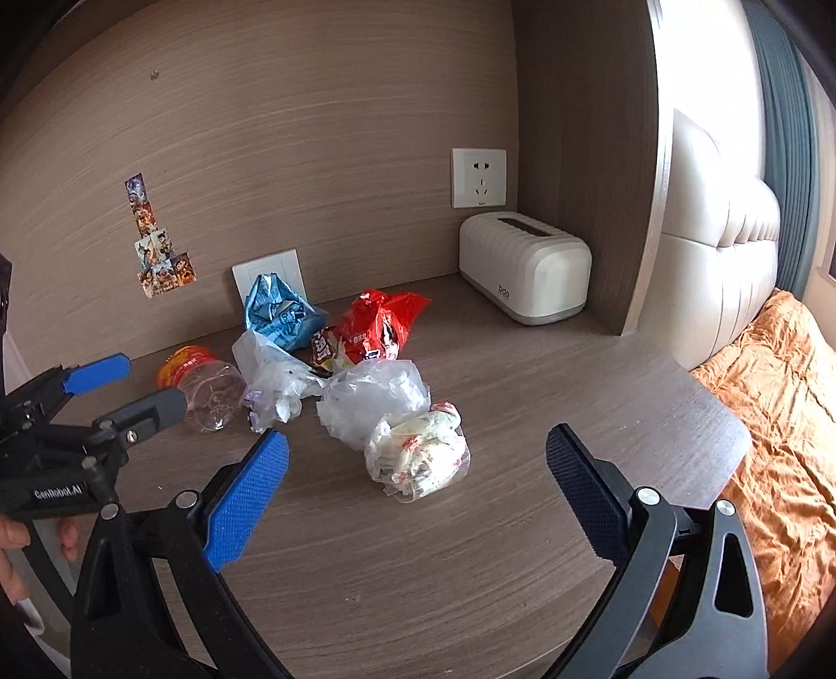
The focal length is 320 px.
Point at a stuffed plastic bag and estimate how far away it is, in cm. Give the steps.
Pixel: (372, 390)
Endpoints: (325, 427), (417, 370)
Size in the image = √((417 - 325)² + (427 - 370)²) = 108 px
Real size ≈ 7.8 cm
Distance = focal length × real size / size in the image = 320 × 7.8 / 108 = 23.1 cm
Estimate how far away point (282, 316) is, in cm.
29.0
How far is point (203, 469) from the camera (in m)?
0.21
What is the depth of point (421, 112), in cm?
31.9
